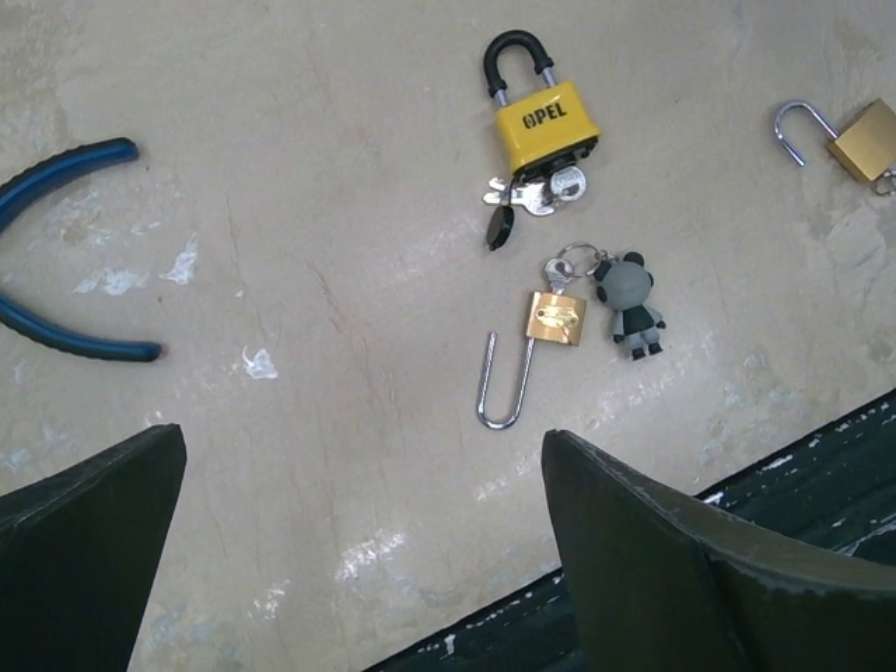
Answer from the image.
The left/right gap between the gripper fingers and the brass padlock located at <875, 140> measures 10.9 inches to the right.
